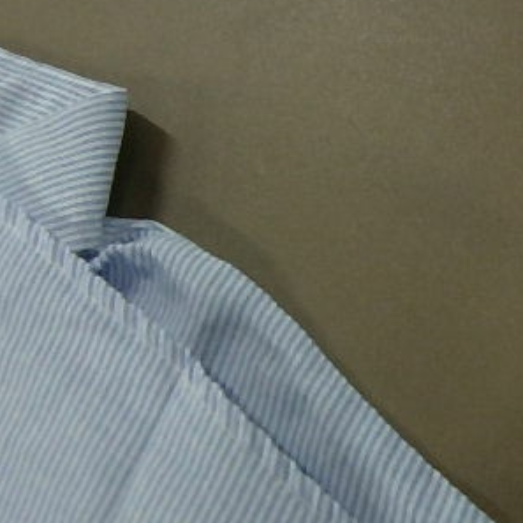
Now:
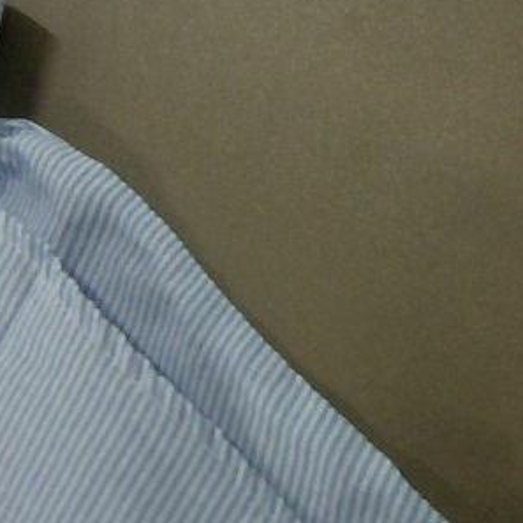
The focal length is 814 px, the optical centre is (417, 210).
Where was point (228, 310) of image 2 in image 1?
[363, 408]
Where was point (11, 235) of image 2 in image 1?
[153, 340]
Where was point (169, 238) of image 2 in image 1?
[300, 336]
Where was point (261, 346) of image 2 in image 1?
[398, 443]
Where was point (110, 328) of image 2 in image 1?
[256, 431]
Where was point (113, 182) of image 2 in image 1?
[243, 282]
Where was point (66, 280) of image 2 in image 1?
[210, 384]
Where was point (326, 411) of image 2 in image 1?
[467, 508]
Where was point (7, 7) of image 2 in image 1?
[128, 112]
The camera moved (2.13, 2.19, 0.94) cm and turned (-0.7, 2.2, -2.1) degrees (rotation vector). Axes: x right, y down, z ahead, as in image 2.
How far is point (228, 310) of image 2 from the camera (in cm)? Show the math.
In image 1: (363, 408)
Lens distortion: small
Corrected for the turn = (363, 408) rotated by (0.7, -2.2, 2.1) degrees = (325, 395)
Disparity in x = 325 − 228 = 97 px
Pixels from centre = 325 − 417 = -92 px
Depth = (focal length × move right − pixels from centre × move ahead) / disparity = (814 × 2.13 − (-92) × 0.94) / 97 = (1733.82 − (-86.48)) / 97 = 1820.3 / 97 = 18.8 cm
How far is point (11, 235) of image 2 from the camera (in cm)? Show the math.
In image 1: (153, 340)
Lens distortion: small
Corrected for the turn = (153, 340) rotated by (0.7, -2.2, 2.1) degrees = (114, 321)
Disparity in x = 114 − 11 = 103 px
Pixels from centre = 114 − 417 = -303 px
Depth = (focal length × move right − pixels from centre × move ahead) / disparity = (814 × 2.13 − (-303) × 0.94) / 103 = (1733.82 − (-284.82)) / 103 = 2018.64 / 103 = 19.6 cm
